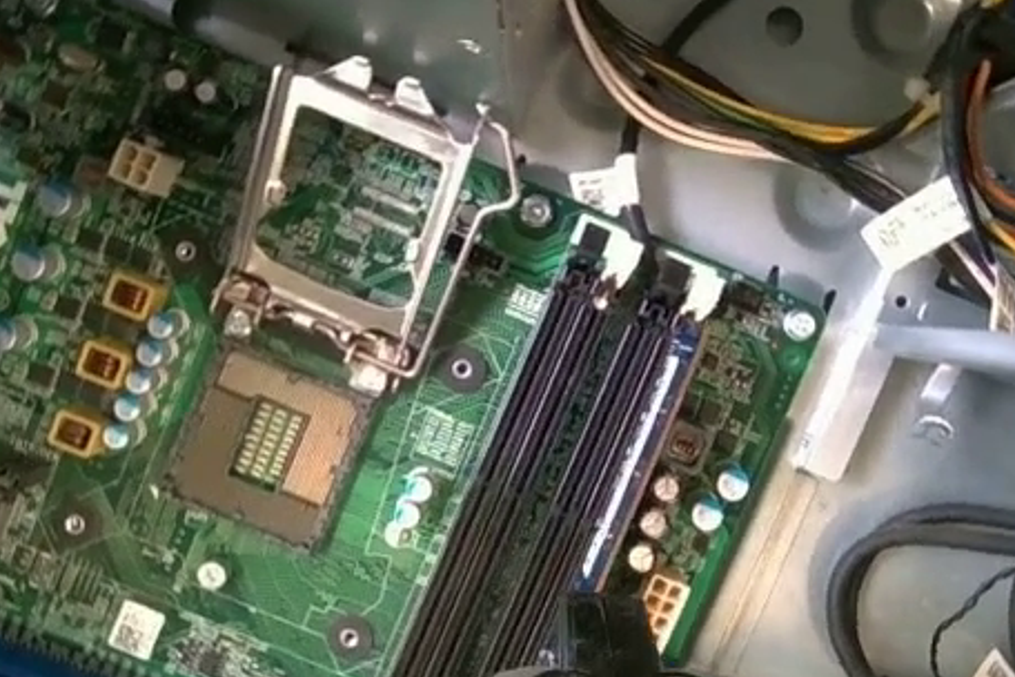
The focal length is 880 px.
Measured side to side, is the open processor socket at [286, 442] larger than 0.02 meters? yep
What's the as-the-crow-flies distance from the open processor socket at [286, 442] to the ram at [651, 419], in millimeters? roughly 92 millimeters
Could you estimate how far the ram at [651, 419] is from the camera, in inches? roughly 8.1 inches
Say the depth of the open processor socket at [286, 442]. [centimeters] roughly 22.2 centimeters
